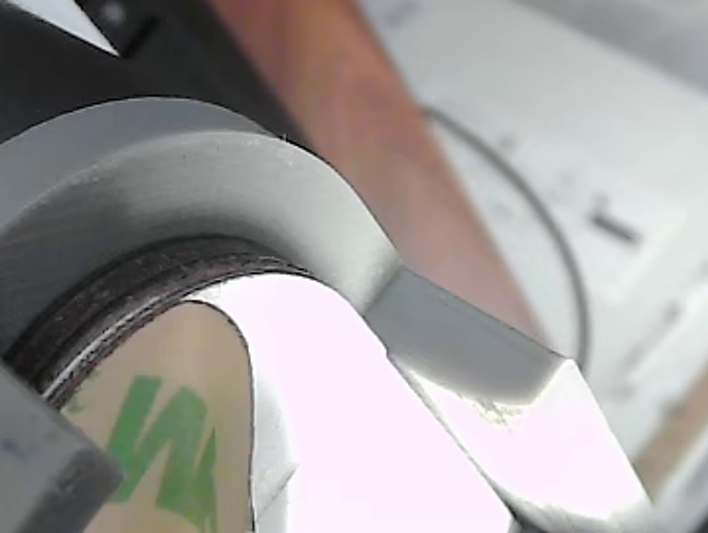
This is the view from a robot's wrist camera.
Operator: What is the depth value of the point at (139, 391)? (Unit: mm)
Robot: 106
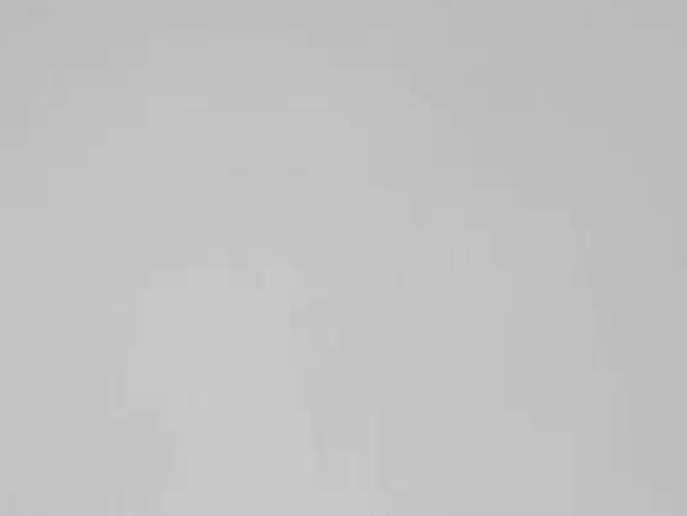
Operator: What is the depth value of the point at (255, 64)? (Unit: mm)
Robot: 404
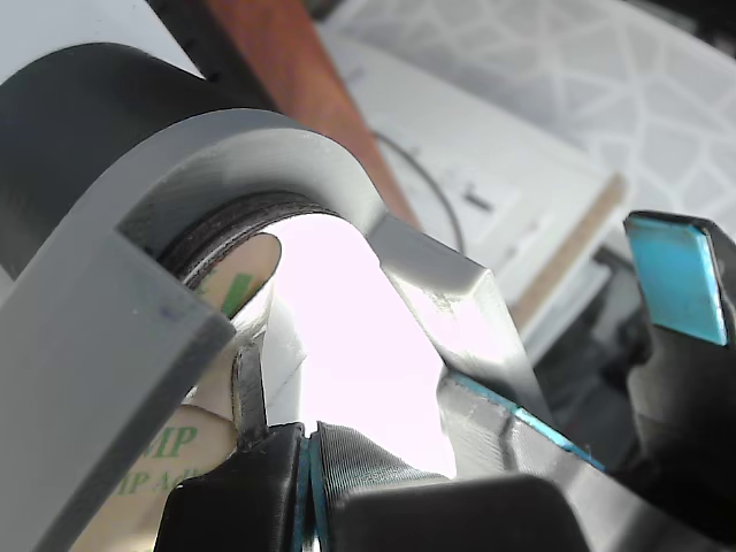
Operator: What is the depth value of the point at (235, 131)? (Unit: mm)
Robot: 102
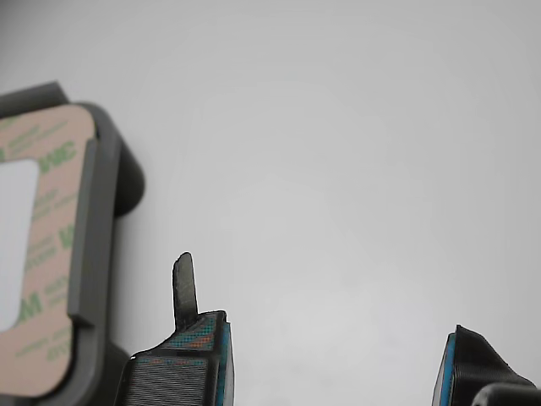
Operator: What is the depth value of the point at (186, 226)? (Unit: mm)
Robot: 329
